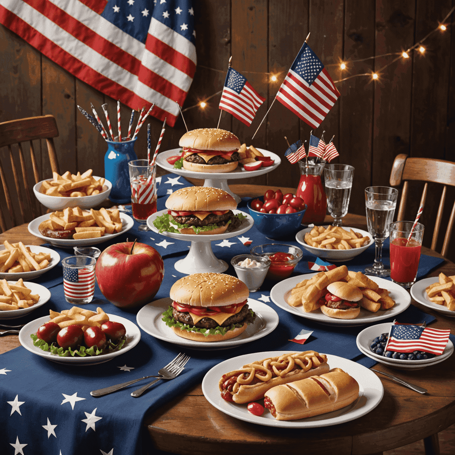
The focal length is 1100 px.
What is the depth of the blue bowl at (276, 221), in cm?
222.6
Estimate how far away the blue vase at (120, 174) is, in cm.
246.3
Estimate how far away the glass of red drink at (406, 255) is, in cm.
198.8
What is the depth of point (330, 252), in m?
2.117
